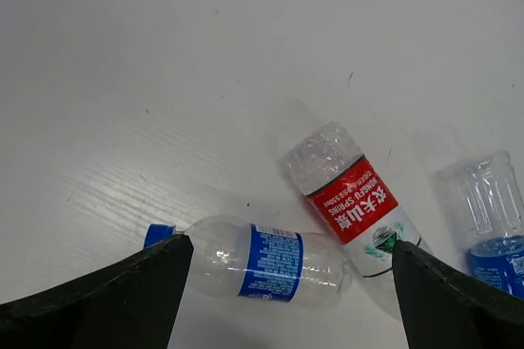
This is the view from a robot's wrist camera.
Hey, if someone wanted to slide the blue-labelled bottle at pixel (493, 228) so it lines up with the gripper, would they push it right or left in the photo? left
To avoid the red-white label, does the gripper go right or left? left
